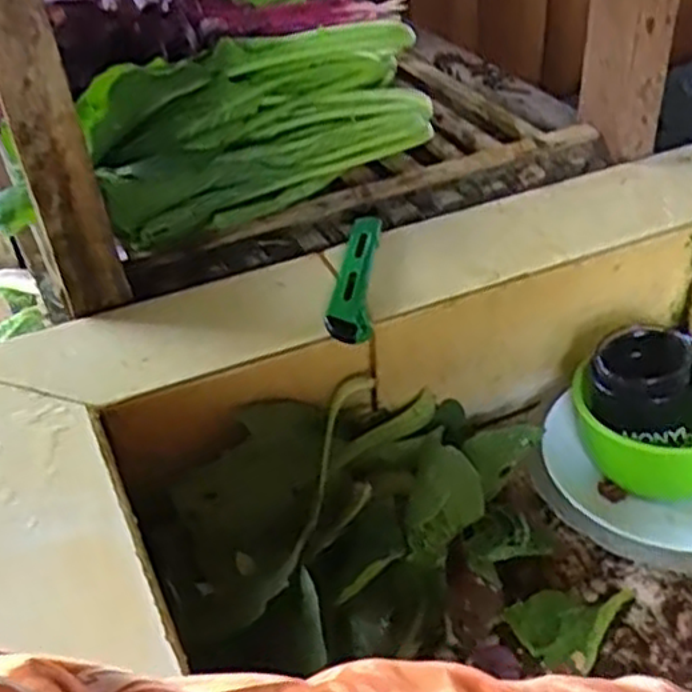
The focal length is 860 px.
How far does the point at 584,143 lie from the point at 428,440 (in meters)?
0.303

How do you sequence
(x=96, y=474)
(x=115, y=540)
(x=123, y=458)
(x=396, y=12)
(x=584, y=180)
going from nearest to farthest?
(x=115, y=540) < (x=96, y=474) < (x=123, y=458) < (x=584, y=180) < (x=396, y=12)

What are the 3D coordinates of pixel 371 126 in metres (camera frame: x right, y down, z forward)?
(0.023, -0.193, 0.773)

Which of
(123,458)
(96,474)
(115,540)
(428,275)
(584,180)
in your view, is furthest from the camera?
(584,180)

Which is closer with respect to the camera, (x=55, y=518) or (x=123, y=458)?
(x=55, y=518)

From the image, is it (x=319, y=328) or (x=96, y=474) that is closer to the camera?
(x=96, y=474)

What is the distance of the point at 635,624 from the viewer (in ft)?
1.861

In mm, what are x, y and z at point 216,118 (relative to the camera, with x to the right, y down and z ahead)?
(-106, -187, 726)

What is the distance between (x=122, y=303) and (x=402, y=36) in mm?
379

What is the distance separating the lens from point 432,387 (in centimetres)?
68.2

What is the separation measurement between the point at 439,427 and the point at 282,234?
0.197 m

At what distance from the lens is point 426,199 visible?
72.0 cm

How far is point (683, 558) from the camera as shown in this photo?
1.882ft

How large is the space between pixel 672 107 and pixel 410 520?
6.133 ft

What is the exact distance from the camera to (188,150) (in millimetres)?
699

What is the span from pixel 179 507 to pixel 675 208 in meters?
0.452

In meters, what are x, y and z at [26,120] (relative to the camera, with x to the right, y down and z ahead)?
(-0.200, -0.141, 0.556)

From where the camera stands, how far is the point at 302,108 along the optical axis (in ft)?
2.557

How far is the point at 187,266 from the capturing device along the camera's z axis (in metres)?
0.657

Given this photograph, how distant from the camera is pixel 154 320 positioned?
0.630 meters

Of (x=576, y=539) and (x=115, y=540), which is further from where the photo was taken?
(x=576, y=539)

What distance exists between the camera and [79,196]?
580mm

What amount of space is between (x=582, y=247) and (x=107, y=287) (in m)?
0.359
